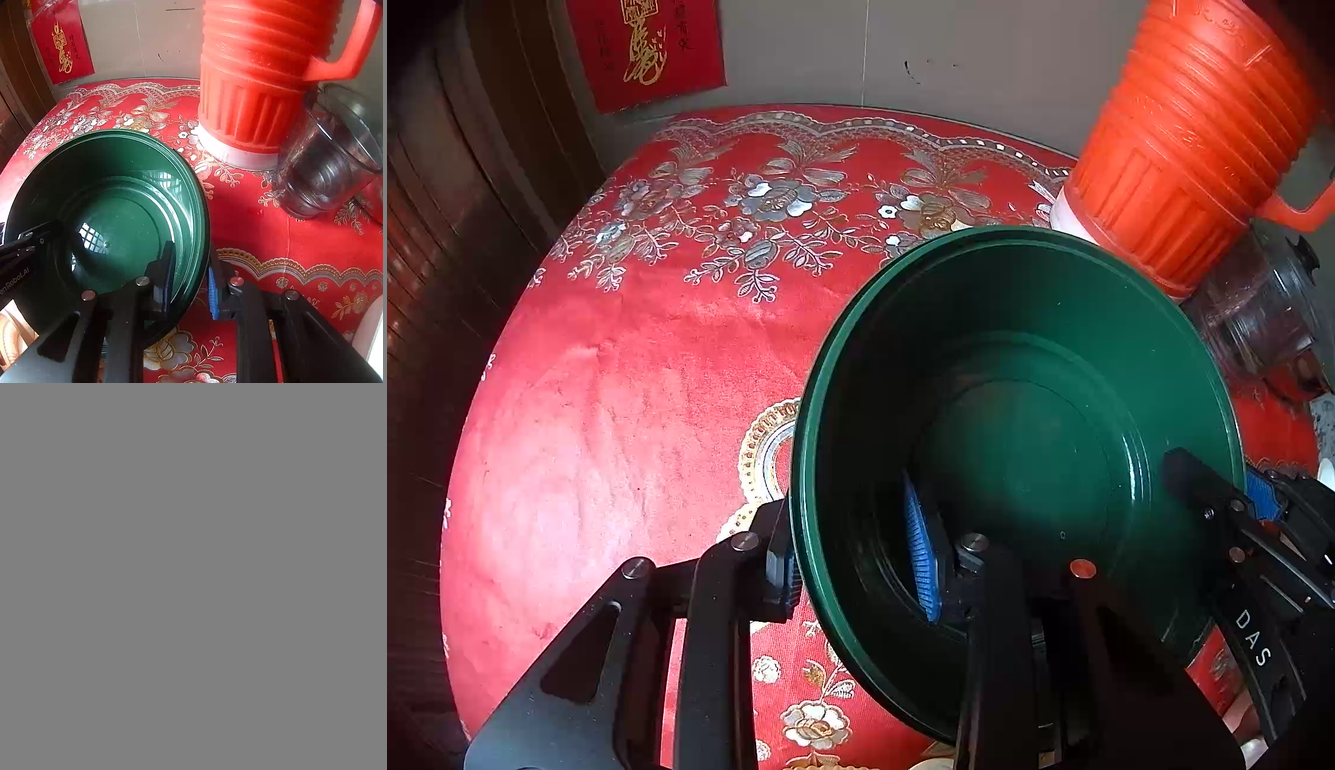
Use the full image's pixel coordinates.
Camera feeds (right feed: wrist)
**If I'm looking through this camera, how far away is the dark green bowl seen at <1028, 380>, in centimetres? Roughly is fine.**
15 cm

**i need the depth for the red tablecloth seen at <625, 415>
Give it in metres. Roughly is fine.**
0.15 m

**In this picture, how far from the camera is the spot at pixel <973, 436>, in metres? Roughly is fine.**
0.14 m

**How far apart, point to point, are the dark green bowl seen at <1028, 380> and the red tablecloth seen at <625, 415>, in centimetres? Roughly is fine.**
19 cm

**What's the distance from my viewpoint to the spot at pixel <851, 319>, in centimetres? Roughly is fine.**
9 cm

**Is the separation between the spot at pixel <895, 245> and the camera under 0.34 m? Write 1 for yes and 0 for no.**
1

